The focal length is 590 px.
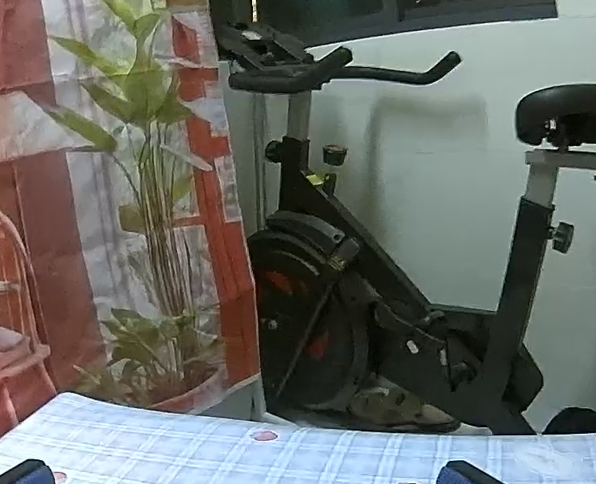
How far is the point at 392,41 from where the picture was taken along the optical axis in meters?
1.410

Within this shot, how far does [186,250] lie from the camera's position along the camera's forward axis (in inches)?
49.04

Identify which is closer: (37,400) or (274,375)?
(37,400)

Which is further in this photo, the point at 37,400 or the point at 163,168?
the point at 163,168

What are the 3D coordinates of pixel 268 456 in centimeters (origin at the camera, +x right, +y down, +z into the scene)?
(-2.7, 21.0, 55.9)

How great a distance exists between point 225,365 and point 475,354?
559 mm

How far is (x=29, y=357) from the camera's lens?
100.7cm

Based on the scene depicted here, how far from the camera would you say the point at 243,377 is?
1.383 meters

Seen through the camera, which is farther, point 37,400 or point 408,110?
point 408,110

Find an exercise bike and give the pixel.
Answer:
(407, 272)

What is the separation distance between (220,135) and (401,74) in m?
0.443

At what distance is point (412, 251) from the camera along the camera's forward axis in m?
1.526

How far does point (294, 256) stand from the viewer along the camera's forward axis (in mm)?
1380

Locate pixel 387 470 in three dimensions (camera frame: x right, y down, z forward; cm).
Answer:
(8.5, 20.7, 51.7)

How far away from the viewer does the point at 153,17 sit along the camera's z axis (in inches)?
45.08

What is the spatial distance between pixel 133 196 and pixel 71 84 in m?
0.256

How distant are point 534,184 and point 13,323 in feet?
3.121

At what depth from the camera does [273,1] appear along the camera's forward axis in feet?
5.912
